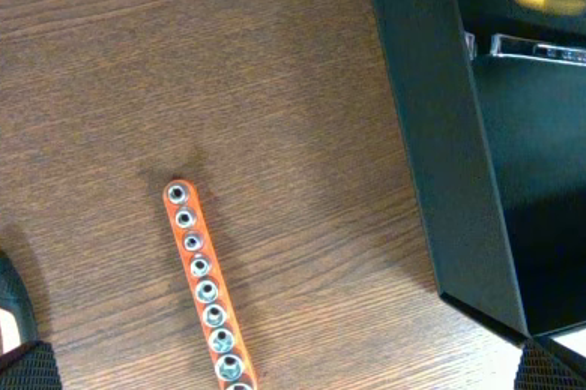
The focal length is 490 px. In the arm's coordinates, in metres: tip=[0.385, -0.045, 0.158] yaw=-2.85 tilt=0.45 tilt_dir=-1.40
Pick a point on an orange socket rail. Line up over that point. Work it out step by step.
Orange socket rail: at (181, 200)
Going straight down, the gripper lands at: (270, 253)
Gap right in the image ≈ -0.045 m
Gap up in the image ≈ 0.029 m
Image right, in the arm's axes = (cos(yaw), sin(yaw)) = (cos(-2.85), sin(-2.85)) = (-0.958, -0.287)
Image up, in the arm's axes = (-sin(yaw), cos(yaw)) = (0.287, -0.958)
Move = gap right * image right + gap up * image up = -0.045 * (-0.958, -0.287) + 0.029 * (0.287, -0.958) = (0.051, -0.015) m
Goal = tip + move = (0.385, -0.045) + (0.051, -0.015) = (0.436, -0.060) m
Length of the move = sqrt(0.051^2 + (-0.015)^2) = 0.053 m
Lined up before the move (within 0.02 m)? 0.053 >= 0.02, so no
